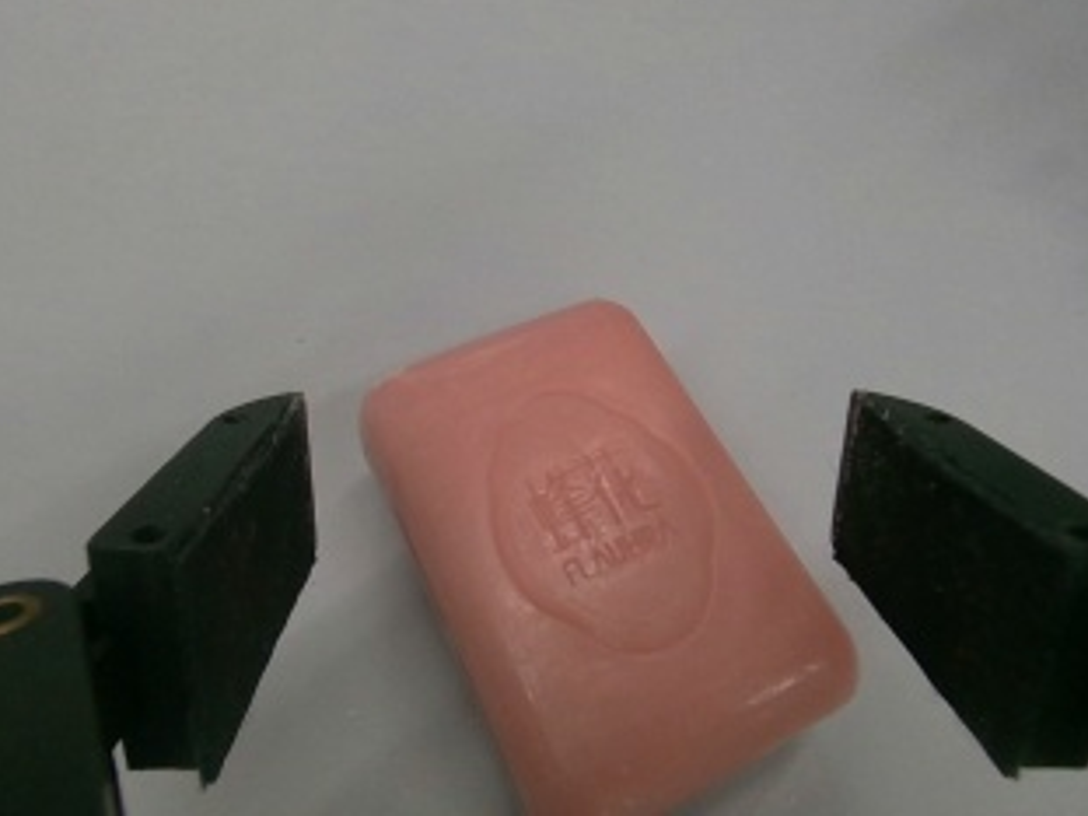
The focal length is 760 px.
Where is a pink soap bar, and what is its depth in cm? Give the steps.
Location: (652, 649)
Edge pixels: (449, 628), (749, 493)
Size in pixels = sqrt((749 - 449)^2 + (628 - 493)^2) = 329 px
Physical size ≈ 5.0 cm
Depth = focal length * physical size / size in pixels = 760 * 5.0 / 329 = 11.6 cm
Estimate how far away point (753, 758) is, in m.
0.10
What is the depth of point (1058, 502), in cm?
7.1
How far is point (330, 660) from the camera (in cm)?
13.0
